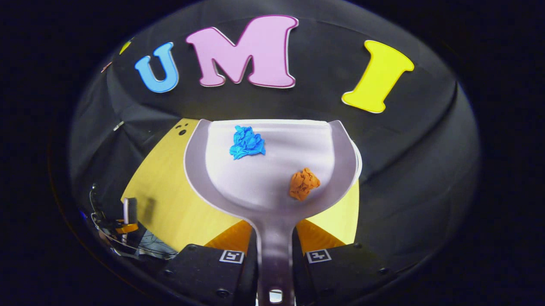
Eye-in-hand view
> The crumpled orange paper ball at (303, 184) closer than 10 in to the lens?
Yes
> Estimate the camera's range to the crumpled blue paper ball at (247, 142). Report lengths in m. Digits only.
0.169
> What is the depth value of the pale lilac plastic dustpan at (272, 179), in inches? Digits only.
6.1
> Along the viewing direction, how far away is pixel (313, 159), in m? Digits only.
0.161
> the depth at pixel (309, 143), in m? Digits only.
0.169
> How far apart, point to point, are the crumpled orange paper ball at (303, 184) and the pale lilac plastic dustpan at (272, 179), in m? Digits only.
0.036
